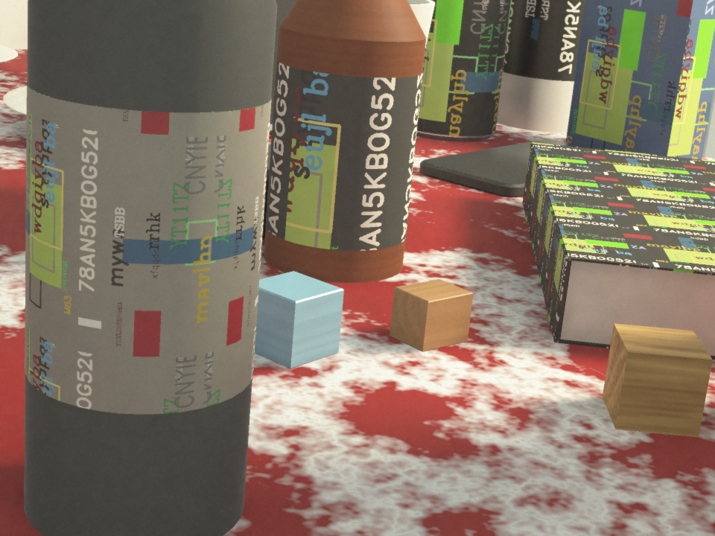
Taking depth into account, the block at column 430, row 315 and the cube at column 297, row 319 are 5.7 cm apart.
A string stretched from pixel column 140, row 239 to pixel column 427, row 75 would measure 59.7 cm.
The distance between the lens and the cube at column 297, row 319 is 43.7 cm.
Relative to the camera, the block at column 430, row 315 sits at a depth of 46.6 cm.
The image puts pixel column 96, row 132 at a depth of 28.0 cm.
